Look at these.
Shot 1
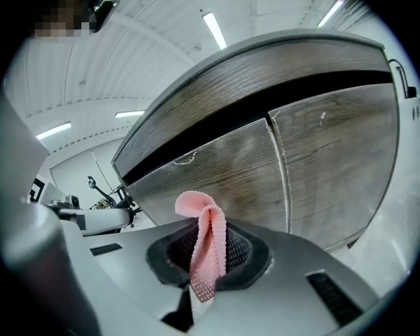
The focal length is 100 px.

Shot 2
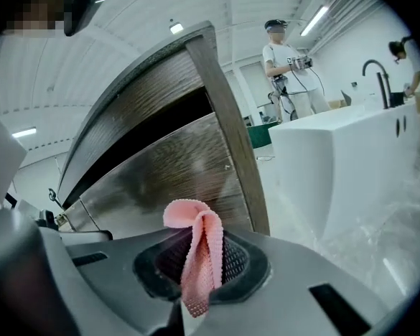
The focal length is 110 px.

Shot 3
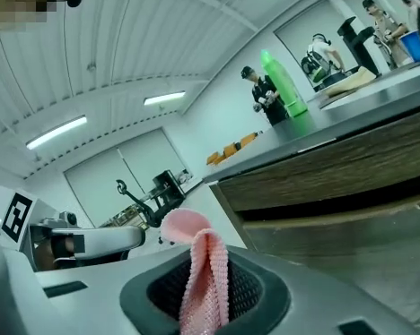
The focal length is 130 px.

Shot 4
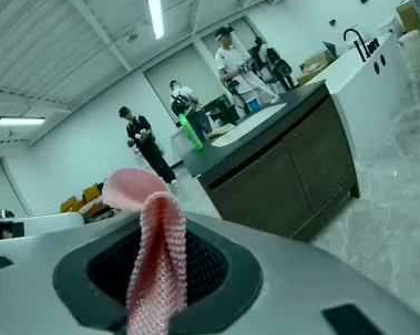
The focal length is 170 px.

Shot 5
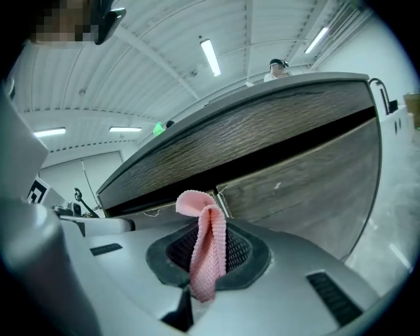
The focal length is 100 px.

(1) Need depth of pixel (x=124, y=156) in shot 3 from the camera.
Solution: Pixel (x=124, y=156) in shot 3 sits about 366.6 centimeters away.
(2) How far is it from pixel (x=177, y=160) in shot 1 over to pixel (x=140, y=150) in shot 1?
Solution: Looks like 8.7 centimeters.
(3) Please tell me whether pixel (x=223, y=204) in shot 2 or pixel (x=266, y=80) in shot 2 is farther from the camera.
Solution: The more distant is pixel (x=266, y=80) in shot 2.
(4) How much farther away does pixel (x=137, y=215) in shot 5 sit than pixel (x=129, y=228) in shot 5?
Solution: Around 7.4 centimeters, I think.
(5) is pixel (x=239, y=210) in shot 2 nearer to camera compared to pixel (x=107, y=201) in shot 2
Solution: yes
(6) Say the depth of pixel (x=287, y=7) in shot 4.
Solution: Close to 340.4 centimeters.
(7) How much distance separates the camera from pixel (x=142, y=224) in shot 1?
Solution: Approximately 134.3 centimeters.
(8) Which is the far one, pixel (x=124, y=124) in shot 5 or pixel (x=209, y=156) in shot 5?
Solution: Pixel (x=124, y=124) in shot 5.
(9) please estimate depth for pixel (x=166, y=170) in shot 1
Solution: Roughly 17.2 centimeters from the viewpoint.
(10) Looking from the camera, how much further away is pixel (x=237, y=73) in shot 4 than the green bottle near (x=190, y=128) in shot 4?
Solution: It's 102.0 centimeters farther away.
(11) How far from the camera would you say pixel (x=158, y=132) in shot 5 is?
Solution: 46.6 centimeters from the camera.
